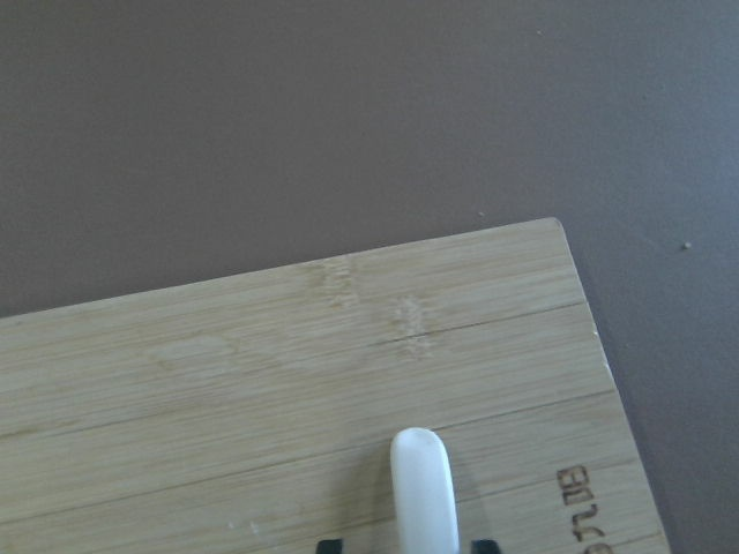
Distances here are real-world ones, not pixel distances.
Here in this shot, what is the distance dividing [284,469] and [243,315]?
0.05 meters

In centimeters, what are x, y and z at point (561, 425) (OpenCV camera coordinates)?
(6.2, 4.7, 17.5)

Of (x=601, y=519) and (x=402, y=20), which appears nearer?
(x=601, y=519)

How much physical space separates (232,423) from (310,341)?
3.5 cm

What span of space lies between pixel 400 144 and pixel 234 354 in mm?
107

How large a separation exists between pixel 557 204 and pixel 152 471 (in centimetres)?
17.4

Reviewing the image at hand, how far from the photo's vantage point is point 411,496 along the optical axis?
0.15 metres

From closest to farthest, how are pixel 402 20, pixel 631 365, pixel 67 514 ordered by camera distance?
pixel 67 514, pixel 631 365, pixel 402 20

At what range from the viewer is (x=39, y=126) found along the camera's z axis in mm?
213

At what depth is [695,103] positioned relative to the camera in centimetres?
23.3

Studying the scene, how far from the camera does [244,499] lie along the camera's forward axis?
6.43 inches

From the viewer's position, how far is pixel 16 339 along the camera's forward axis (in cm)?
17.5

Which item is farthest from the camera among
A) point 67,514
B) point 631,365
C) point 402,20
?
point 402,20

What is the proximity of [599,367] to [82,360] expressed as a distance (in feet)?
0.56

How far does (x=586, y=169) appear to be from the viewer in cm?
22.0

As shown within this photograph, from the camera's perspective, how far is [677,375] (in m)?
0.20

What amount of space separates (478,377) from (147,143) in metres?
0.16

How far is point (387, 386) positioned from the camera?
0.18 metres

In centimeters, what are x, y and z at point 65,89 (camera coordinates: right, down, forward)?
(-12.5, -7.8, 21.9)

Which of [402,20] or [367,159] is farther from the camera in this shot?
[402,20]

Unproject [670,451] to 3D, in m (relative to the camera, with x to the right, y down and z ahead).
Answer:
(0.105, 0.060, 0.187)

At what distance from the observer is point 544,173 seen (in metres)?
0.22
